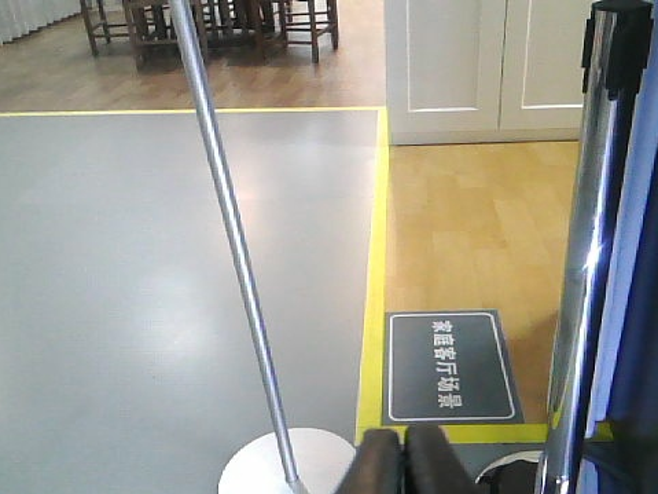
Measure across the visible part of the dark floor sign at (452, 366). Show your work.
Actual span ≈ 28.8 cm
Opposite edges: (386, 366), (508, 366)
Span in pixels = 508 - 386 = 122 px
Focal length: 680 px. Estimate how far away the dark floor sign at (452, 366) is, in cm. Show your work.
Depth = focal length × actual span / span in pixels = 680 × 28.8 / 122 = 160.5 cm
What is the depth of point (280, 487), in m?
1.247
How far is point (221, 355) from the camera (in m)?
1.659
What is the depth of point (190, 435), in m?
1.429
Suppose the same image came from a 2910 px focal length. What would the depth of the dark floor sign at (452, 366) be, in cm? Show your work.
Depth = focal length × actual span / span in pixels = 2910 × 28.8 / 122 = 687.0 cm
